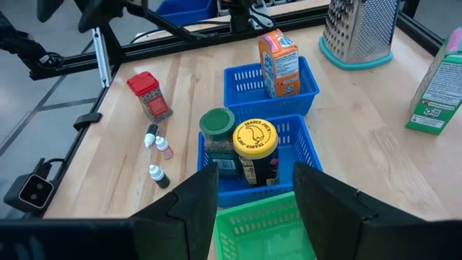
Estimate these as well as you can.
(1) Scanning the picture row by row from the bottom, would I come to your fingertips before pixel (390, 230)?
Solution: no
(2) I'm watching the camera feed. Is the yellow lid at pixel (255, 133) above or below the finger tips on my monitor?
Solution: above
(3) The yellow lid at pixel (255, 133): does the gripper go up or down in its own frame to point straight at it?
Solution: down
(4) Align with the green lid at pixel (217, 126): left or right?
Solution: left
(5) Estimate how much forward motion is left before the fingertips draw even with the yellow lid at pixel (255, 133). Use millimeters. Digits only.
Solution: 145
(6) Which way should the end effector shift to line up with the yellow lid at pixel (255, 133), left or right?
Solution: right
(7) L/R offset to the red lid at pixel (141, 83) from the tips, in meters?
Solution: 0.176 left
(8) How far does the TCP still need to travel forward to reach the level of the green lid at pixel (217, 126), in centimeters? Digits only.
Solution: 16.8
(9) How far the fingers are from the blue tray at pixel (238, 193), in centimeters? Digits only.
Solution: 17.0
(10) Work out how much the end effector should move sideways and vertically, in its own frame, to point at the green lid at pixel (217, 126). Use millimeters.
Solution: 29 left, 34 down
